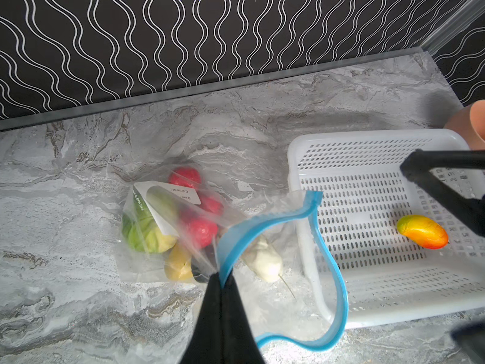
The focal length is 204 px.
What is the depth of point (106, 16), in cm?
32.1
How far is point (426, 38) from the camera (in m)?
0.605
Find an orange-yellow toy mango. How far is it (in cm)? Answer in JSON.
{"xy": [422, 231], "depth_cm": 37.9}
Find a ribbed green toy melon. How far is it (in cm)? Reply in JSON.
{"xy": [140, 230], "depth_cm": 30.4}
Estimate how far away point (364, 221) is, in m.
0.417
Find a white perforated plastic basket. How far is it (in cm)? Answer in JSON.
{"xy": [348, 139], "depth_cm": 35.8}
